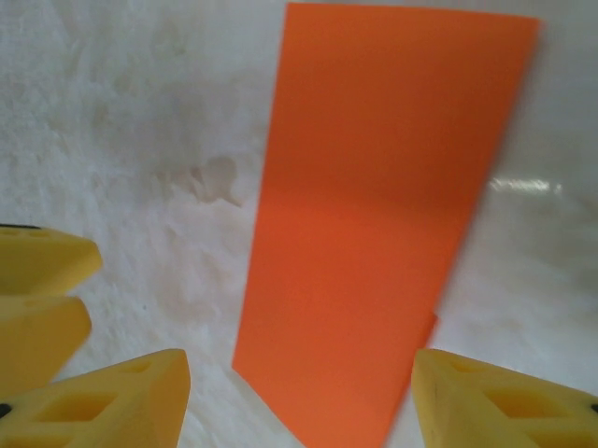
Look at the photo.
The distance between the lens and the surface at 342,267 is 159 mm.
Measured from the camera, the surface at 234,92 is 185 mm away.
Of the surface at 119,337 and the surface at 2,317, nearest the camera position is the surface at 2,317.
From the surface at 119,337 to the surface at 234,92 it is 230 mm.
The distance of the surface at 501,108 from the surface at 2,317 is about 159 mm.
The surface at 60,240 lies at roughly 168 mm from the camera.
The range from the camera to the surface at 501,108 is 115 mm.
